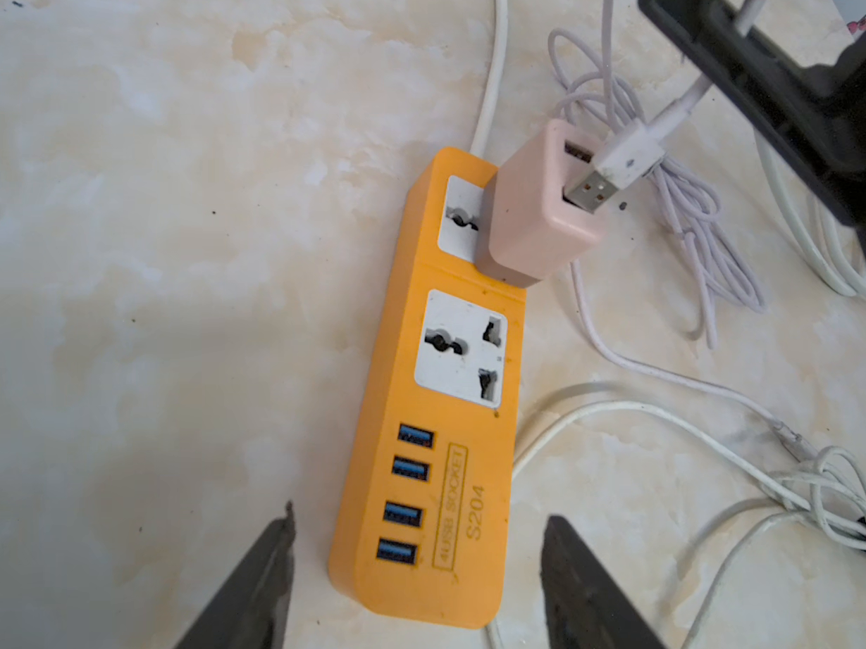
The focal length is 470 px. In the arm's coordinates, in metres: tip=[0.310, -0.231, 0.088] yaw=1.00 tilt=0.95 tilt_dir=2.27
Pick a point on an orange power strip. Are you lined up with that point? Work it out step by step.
Orange power strip: pixel (421, 533)
Where the gripper would land if lowered vertically: (358, 533)
Offset right in the image ≈ 0.019 m
Offset up in the image ≈ -0.001 m
Image right, in the arm's axes = (cos(yaw), sin(yaw)) = (cos(1.00), sin(1.00)) = (0.540, 0.841)
Image up, in the arm's axes = (-sin(yaw), cos(yaw)) = (-0.841, 0.540)
Move = offset right × image right + offset up × image up = 0.019 × (0.540, 0.841) + (-0.001) × (-0.841, 0.540) = (0.011, 0.015) m
Goal = tip + move = (0.310, -0.231) + (0.011, 0.015) = (0.321, -0.216) m
Length of the move = √(0.011² + 0.015²) = 0.019 m
Lined up (within 0.02 m)? 0.019 < 0.02, so yes
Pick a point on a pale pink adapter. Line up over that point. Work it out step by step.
Pale pink adapter: pixel (537, 231)
Where the gripper would land if lowered vertically: (358, 533)
Offset right in the image ≈ 0.044 m
Offset up in the image ≈ 0.082 m
Image right, in the arm's axes = (cos(yaw), sin(yaw)) = (cos(1.00), sin(1.00)) = (0.540, 0.841)
Image up, in the arm's axes = (-sin(yaw), cos(yaw)) = (-0.841, 0.540)
Move = offset right × image right + offset up × image up = 0.044 × (0.540, 0.841) + 0.082 × (-0.841, 0.540) = (-0.045, 0.081) m
Goal = tip + move = (0.310, -0.231) + (-0.045, 0.081) = (0.265, -0.150) m
Length of the move = √((-0.045)² + 0.081²) = 0.093 m
Lined up before the move (within 0.02 m)? 0.093 ≥ 0.02, so no
